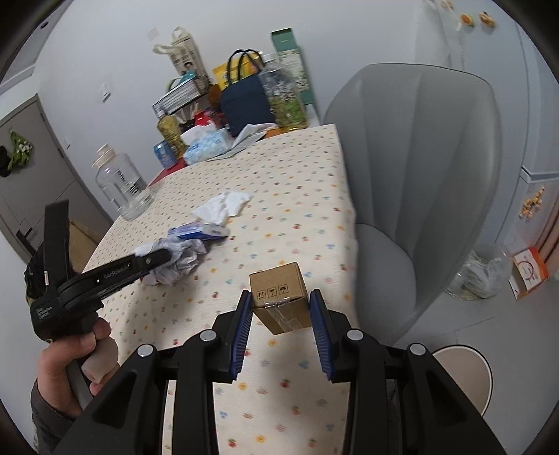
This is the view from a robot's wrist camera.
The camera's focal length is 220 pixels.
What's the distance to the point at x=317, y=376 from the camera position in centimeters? Its depth is about 14.0 cm.
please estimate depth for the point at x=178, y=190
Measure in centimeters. The depth is 50.0 cm.
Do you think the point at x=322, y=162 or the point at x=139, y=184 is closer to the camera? Closer: the point at x=322, y=162
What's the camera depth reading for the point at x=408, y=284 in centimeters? That's 44.2 cm.
